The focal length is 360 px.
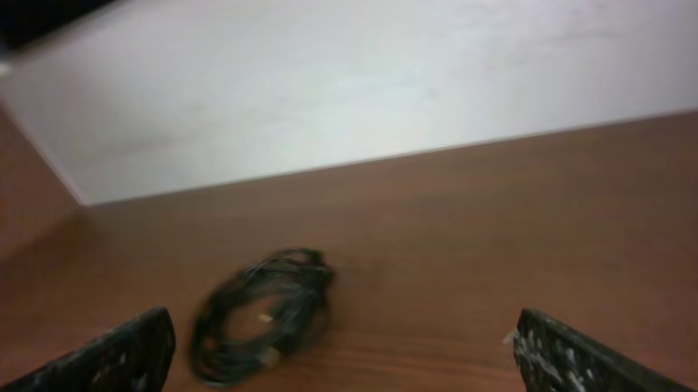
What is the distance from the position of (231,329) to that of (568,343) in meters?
0.35

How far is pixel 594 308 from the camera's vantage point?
0.879 feet

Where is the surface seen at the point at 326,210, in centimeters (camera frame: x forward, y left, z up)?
(52.4, 2.8, -2.4)

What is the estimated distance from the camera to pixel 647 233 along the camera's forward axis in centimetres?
31.5

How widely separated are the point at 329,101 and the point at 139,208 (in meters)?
0.49

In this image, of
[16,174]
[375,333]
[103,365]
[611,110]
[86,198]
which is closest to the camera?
[103,365]

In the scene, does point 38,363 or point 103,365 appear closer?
point 103,365

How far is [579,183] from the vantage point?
406 mm

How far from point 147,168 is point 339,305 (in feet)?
2.29

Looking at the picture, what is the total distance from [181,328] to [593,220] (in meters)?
0.45

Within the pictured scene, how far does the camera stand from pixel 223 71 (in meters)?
0.65

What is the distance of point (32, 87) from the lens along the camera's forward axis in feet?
2.61

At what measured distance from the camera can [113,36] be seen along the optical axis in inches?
26.24

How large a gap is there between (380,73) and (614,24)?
1.048 feet

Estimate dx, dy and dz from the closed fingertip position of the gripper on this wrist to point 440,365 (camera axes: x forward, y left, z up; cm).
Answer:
(17.1, -7.1, -9.4)

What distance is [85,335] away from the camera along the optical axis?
42.6 cm

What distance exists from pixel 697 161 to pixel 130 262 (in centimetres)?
76.1

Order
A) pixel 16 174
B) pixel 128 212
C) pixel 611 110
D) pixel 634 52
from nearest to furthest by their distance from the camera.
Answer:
pixel 634 52 → pixel 611 110 → pixel 128 212 → pixel 16 174

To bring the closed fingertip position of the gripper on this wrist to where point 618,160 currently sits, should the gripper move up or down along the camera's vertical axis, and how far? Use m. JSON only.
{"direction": "up", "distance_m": 0.076}

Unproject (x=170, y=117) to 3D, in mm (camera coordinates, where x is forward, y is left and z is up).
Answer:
(737, 367, 163)

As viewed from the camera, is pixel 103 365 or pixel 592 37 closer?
pixel 103 365

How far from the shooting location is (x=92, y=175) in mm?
909

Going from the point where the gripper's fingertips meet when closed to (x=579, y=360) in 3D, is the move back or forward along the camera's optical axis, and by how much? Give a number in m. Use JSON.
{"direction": "back", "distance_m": 0.026}

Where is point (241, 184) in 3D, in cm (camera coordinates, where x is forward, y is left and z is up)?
(71.7, 21.1, 2.0)

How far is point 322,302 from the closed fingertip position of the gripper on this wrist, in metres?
0.27

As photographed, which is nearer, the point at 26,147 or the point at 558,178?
the point at 558,178

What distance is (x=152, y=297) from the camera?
1.493 ft
